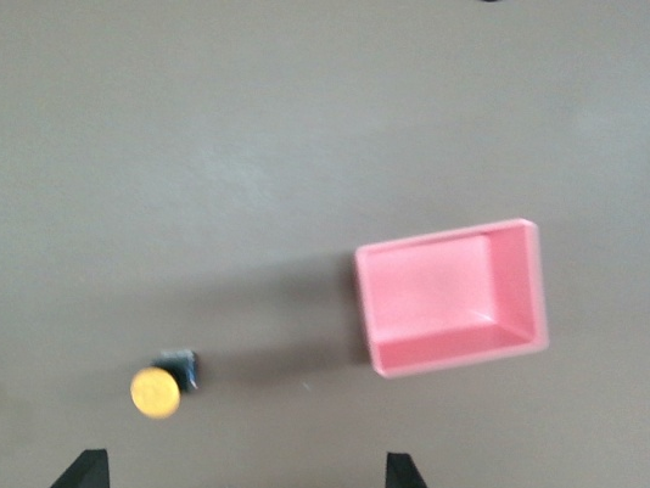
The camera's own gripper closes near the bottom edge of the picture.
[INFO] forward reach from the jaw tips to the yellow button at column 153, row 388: 20.8 centimetres.
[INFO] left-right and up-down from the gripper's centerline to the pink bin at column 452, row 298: Right: 17.7 centimetres, then up: 2.1 centimetres.
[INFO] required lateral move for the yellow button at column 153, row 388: Left.
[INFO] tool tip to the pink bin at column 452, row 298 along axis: 29.5 centimetres.
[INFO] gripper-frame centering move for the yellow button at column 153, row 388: Left: 9.0 centimetres, then down: 4.0 centimetres.
